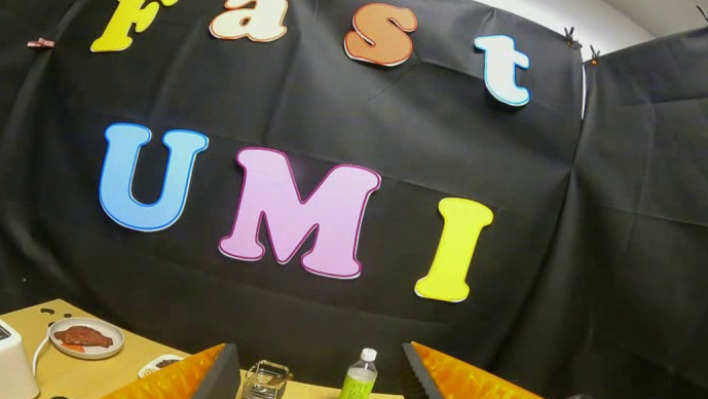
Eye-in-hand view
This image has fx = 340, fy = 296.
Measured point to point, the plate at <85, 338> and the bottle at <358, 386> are 66.8 centimeters apart.
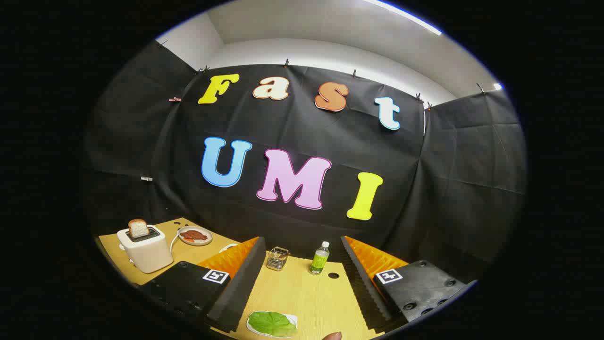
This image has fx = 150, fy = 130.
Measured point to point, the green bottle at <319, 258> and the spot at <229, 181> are 64.9 centimeters apart.
